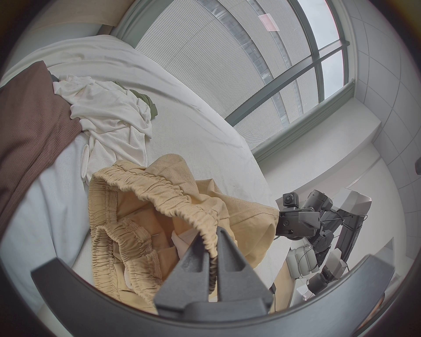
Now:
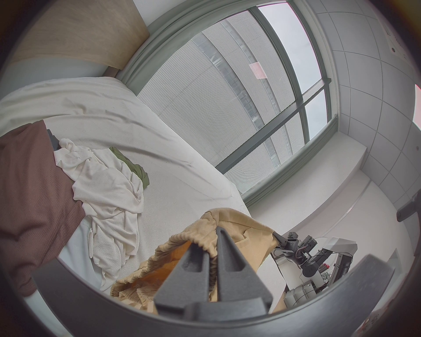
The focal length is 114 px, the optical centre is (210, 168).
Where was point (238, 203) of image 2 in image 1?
[248, 155]
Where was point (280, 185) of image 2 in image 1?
[291, 143]
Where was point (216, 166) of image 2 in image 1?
[225, 118]
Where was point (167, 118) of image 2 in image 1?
[170, 67]
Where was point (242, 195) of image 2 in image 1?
[251, 150]
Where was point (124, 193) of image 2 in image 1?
[129, 110]
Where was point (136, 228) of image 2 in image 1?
[143, 147]
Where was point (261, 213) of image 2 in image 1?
[270, 169]
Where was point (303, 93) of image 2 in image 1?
[320, 48]
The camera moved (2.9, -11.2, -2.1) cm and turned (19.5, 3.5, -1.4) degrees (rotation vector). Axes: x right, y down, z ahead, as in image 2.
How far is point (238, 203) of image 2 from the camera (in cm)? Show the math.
Match in image 1: (248, 155)
Lens distortion: small
Without the rotation = (248, 155) rotated by (-19.5, -3.5, 1.4) degrees = (241, 195)
Disparity in y = 195 - 203 = -8 px, too small to triangulate
Estimated depth ≈ 117.1 cm
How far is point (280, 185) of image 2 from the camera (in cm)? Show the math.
Match in image 1: (291, 143)
Lens distortion: too large to triangulate
Estimated depth ≈ 192.3 cm
